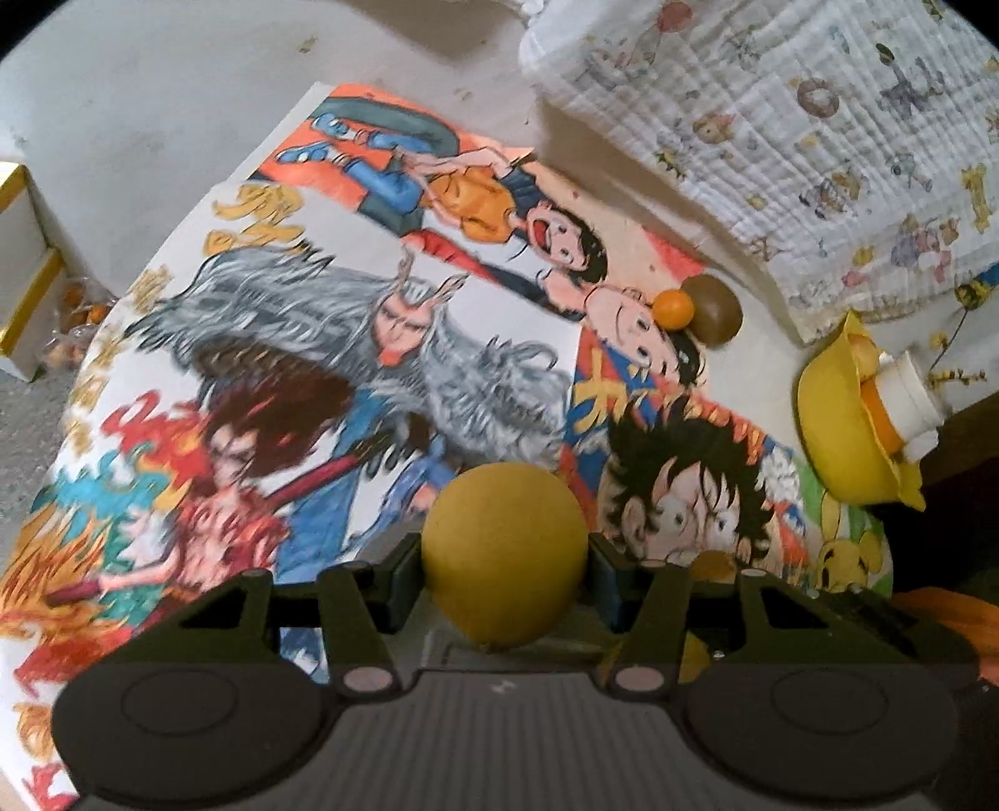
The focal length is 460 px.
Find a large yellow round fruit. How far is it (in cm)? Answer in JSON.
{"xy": [504, 549], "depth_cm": 12.5}
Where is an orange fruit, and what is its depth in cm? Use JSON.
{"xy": [673, 309], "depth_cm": 34.0}
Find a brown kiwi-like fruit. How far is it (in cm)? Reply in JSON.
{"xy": [715, 310], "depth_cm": 35.0}
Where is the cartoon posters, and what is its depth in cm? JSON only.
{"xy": [388, 350], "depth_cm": 23.5}
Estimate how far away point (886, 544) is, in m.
0.434
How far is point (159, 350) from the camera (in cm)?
16.4
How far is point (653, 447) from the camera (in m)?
0.305
